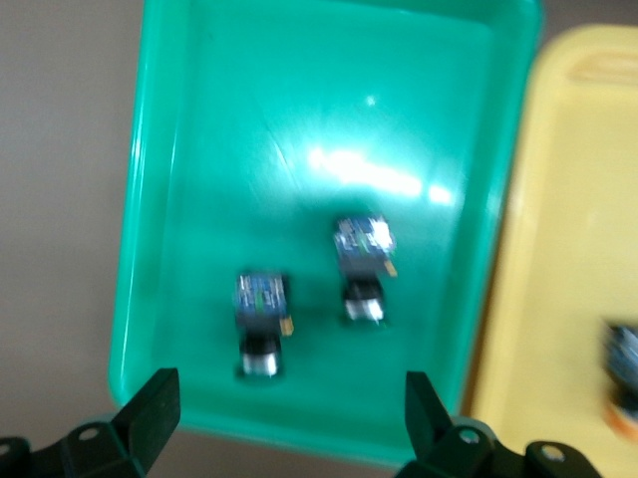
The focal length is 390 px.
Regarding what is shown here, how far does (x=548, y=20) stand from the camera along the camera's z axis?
259 mm

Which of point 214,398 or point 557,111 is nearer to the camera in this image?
point 557,111

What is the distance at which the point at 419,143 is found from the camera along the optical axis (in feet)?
0.90

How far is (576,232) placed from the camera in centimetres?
27.2

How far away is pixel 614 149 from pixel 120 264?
1.161ft

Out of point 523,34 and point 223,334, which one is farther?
point 223,334

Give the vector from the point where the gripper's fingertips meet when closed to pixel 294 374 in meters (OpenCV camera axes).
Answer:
(-0.010, 0.044, 0.134)

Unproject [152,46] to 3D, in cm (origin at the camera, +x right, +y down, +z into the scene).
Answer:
(-11.2, -12.8, 25.2)

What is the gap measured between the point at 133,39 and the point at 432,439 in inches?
12.27

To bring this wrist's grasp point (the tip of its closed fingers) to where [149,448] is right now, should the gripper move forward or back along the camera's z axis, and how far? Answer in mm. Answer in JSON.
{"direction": "back", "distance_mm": 41}

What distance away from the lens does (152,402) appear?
125 millimetres

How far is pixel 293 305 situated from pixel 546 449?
0.21 meters

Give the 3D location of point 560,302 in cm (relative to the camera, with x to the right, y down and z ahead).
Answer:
(17.4, 4.5, 27.9)

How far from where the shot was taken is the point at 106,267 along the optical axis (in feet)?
0.97

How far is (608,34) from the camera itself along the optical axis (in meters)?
0.23

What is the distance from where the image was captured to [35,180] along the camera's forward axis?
0.29 meters

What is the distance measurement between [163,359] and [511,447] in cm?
27.8

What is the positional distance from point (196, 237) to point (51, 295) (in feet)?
0.42

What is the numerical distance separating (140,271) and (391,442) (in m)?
0.22

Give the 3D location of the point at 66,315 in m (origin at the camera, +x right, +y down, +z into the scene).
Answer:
(-0.203, 0.059, 0.304)

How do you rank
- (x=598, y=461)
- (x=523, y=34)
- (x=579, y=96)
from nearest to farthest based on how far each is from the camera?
(x=523, y=34), (x=579, y=96), (x=598, y=461)

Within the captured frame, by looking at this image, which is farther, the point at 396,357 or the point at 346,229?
the point at 396,357

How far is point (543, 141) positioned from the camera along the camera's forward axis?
0.796 ft

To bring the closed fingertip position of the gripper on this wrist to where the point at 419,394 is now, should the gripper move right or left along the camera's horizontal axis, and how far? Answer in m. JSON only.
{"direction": "right", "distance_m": 0.043}

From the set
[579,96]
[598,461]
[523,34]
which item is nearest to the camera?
[523,34]

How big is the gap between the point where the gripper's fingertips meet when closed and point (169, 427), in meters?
0.05

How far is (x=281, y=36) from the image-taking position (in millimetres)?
269
